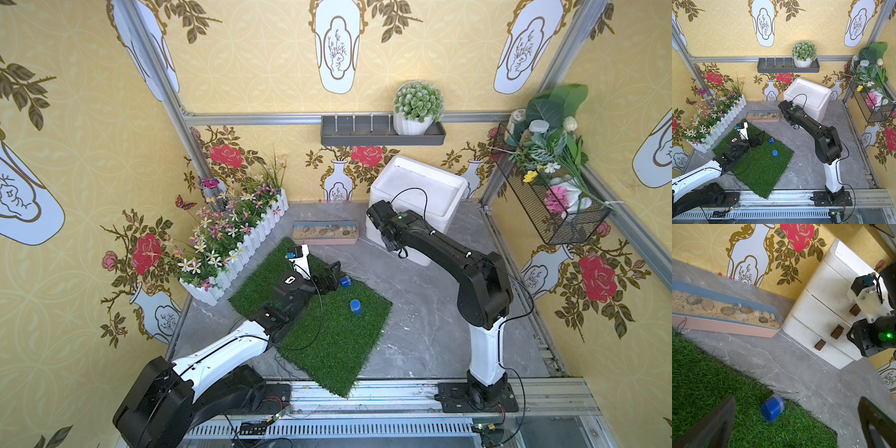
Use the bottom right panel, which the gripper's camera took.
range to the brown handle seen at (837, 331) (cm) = 37
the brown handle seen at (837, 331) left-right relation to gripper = right
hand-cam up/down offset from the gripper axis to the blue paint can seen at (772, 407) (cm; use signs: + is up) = -12
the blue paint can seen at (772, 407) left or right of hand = left
